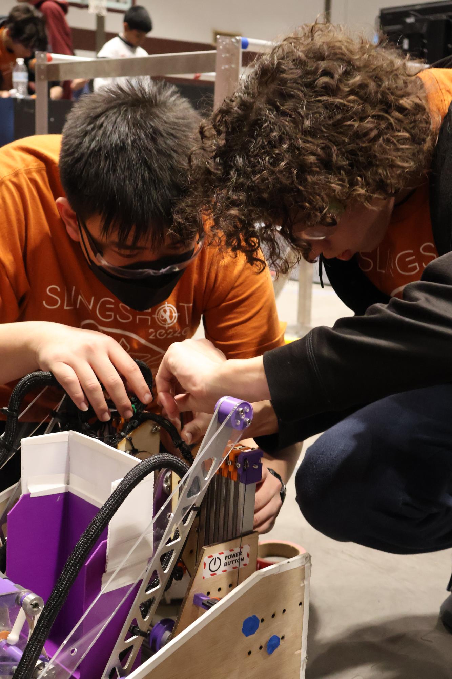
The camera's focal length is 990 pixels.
The distance between the lens and the black face mask at (143, 285) is 1.31 meters.
Weighing the safety glasses at (140, 265) against the spot at pixel (405, 104) for camera distance, the nearer is the spot at pixel (405, 104).
The real-world distance between the black face mask at (143, 285) and the safety glasses at (140, 265) is approximately 0.04 meters.
